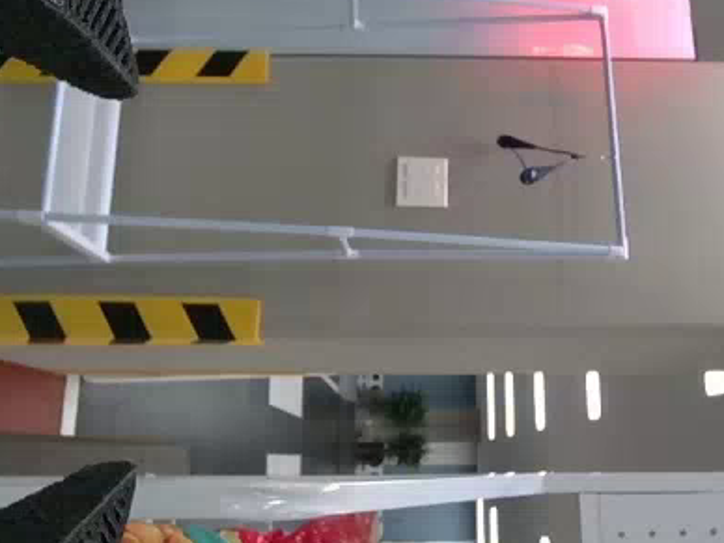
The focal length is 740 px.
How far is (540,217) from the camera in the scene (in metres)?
1.666

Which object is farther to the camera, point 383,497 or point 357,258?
point 357,258

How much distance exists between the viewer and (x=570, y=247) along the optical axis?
55.40 inches

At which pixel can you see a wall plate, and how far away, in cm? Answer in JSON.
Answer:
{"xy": [424, 181], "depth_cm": 171.6}

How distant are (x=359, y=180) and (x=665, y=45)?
2.831 ft

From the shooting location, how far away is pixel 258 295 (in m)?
1.673

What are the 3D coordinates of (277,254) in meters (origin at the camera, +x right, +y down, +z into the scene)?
(-0.180, -0.036, 1.611)

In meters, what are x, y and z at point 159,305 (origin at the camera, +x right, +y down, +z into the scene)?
(-0.448, 0.075, 1.682)

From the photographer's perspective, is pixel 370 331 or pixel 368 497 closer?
pixel 368 497

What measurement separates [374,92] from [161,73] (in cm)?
52.6

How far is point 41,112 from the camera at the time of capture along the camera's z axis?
185.1 cm

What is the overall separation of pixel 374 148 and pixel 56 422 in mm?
1468

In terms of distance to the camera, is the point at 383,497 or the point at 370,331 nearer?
the point at 383,497

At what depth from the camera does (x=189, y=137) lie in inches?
70.91

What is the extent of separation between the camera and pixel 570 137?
171.6 centimetres

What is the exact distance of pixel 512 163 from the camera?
1711 millimetres

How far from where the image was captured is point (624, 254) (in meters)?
1.408

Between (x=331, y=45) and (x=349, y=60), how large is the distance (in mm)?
66
